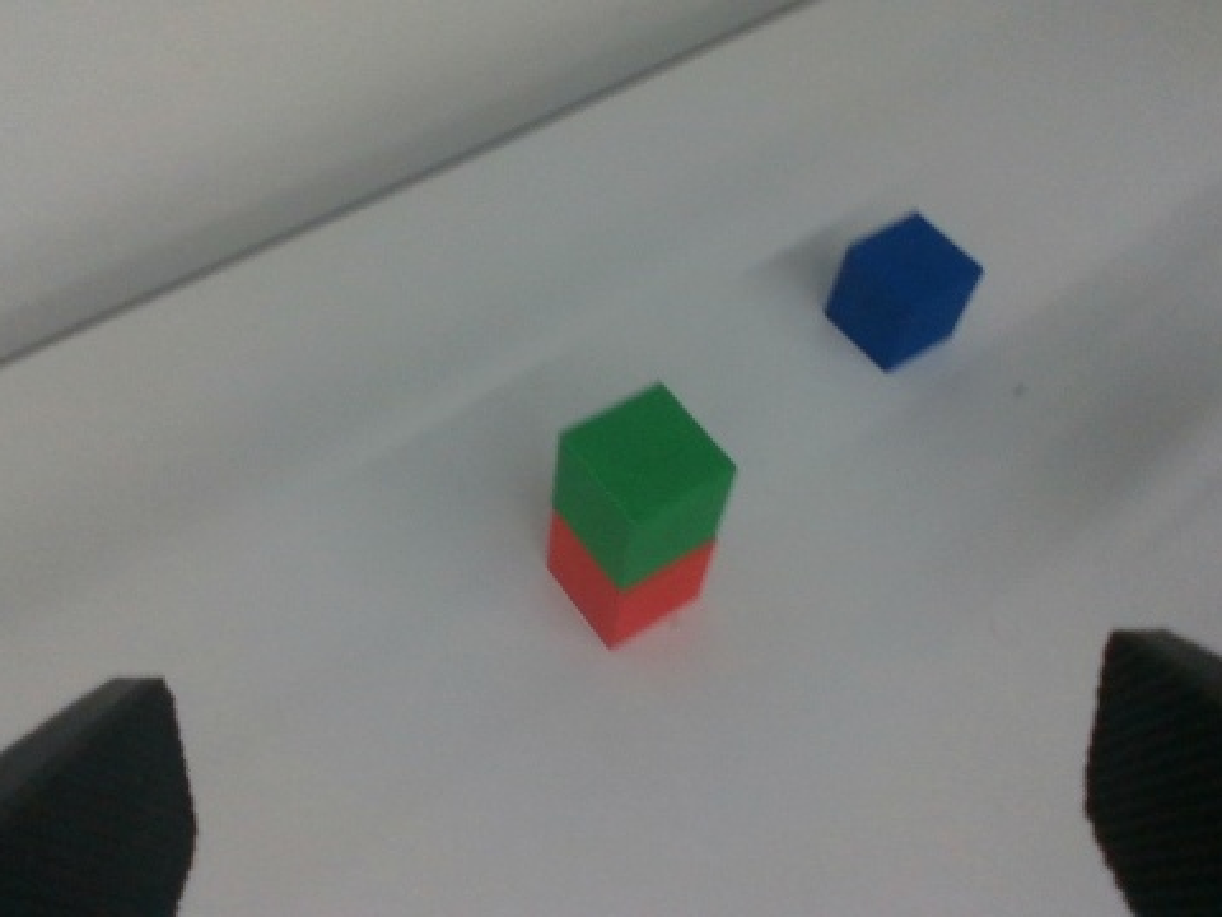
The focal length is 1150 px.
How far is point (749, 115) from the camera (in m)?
0.739
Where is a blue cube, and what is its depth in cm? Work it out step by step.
Pixel: (905, 284)
Edge pixels: (854, 339), (946, 240)
Span in pixels = √((946 - 854)² + (339 - 240)²) = 135 px
Real span ≈ 6.8 cm
Distance = focal length · real span / span in pixels = 1150 · 6.8 / 135 = 57.9 cm
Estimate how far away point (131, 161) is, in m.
0.598
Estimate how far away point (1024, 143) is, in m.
0.730
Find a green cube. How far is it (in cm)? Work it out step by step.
Pixel: (645, 469)
Edge pixels: (576, 533), (704, 432)
Span in pixels = √((704 - 576)² + (533 - 432)²) = 163 px
Real span ≈ 6.6 cm
Distance = focal length · real span / span in pixels = 1150 · 6.6 / 163 = 46.6 cm
